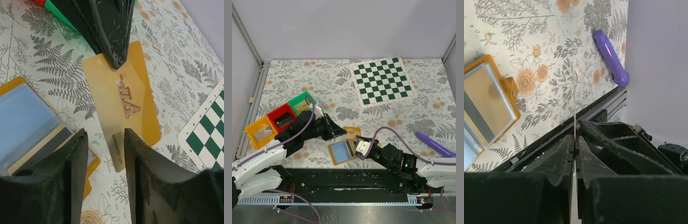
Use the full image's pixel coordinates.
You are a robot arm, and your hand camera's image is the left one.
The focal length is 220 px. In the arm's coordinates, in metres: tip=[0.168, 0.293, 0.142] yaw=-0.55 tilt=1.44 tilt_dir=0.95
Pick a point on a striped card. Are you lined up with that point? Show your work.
Striped card: at (41, 152)
Going straight down, the gripper lands at: (105, 133)
Gap right in the image ≈ -0.018 m
Gap up in the image ≈ 0.021 m, after correcting for the viewing angle (in raw pixels, the point is below the landing spot)
Image right, in the arm's axes = (cos(yaw), sin(yaw)) = (cos(-0.55), sin(-0.55)) = (0.853, -0.523)
Image up, in the arm's axes = (-sin(yaw), cos(yaw)) = (0.523, 0.853)
Move = gap right × image right + gap up × image up = -0.018 × (0.853, -0.523) + 0.021 × (0.523, 0.853) = (-0.004, 0.027) m
New position = tip + move = (0.168, 0.293) + (-0.004, 0.027) = (0.164, 0.320) m
Distance to move = √((-0.004)² + 0.027²) = 0.027 m
Lined up (within 0.02 m)? 0.027 ≥ 0.02, so no
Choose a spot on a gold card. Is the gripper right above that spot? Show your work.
Gold card: at (128, 99)
Going straight down, the gripper lands at: (105, 133)
Gap right in the image ≈ 0.011 m
Gap up in the image ≈ 0.023 m
Image right, in the arm's axes = (cos(yaw), sin(yaw)) = (cos(-0.55), sin(-0.55)) = (0.853, -0.523)
Image up, in the arm's axes = (-sin(yaw), cos(yaw)) = (0.523, 0.853)
Move = gap right × image right + gap up × image up = 0.011 × (0.853, -0.523) + 0.023 × (0.523, 0.853) = (0.021, 0.014) m
New position = tip + move = (0.168, 0.293) + (0.021, 0.014) = (0.189, 0.307) m
Distance to move = √(0.021² + 0.014²) = 0.025 m
Lined up (within 0.02 m)? 0.025 ≥ 0.02, so no
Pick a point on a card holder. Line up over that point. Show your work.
Card holder: at (8, 127)
Going straight down, the gripper lands at: (105, 133)
Gap right in the image ≈ -0.058 m
Gap up in the image ≈ 0.044 m
Image right, in the arm's axes = (cos(yaw), sin(yaw)) = (cos(-0.55), sin(-0.55)) = (0.853, -0.523)
Image up, in the arm's axes = (-sin(yaw), cos(yaw)) = (0.523, 0.853)
Move = gap right × image right + gap up × image up = -0.058 × (0.853, -0.523) + 0.044 × (0.523, 0.853) = (-0.026, 0.068) m
New position = tip + move = (0.168, 0.293) + (-0.026, 0.068) = (0.142, 0.361) m
Distance to move = √((-0.026)² + 0.068²) = 0.073 m
Lined up to begin with (within 0.02 m)? 0.073 ≥ 0.02, so no
